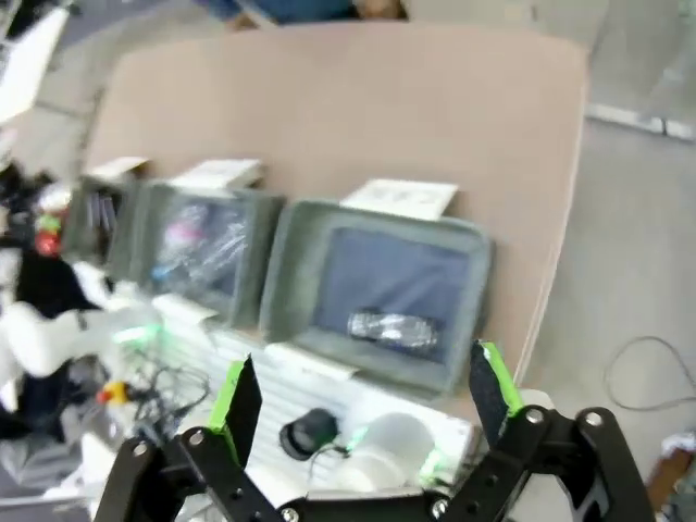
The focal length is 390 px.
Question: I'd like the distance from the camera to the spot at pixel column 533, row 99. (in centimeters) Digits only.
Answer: 50.8

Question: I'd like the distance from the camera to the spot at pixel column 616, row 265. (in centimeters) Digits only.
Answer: 114.3

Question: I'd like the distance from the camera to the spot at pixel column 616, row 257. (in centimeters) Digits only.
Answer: 114.4

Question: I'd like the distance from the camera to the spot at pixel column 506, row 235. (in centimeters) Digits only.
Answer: 52.5

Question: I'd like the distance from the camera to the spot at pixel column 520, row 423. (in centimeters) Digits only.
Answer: 9.1

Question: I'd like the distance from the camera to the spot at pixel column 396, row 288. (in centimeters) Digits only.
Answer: 58.3

